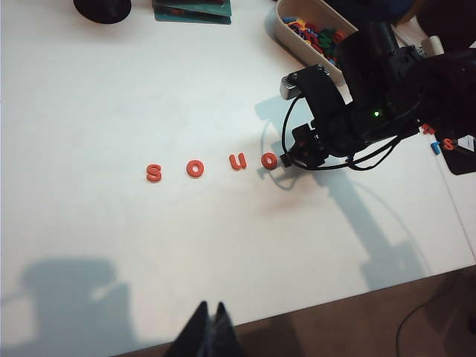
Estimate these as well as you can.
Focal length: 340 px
Question: Estimate the straight-line distance from the gripper tips to the orange-red letter at 232,158.
Answer: 16.3in

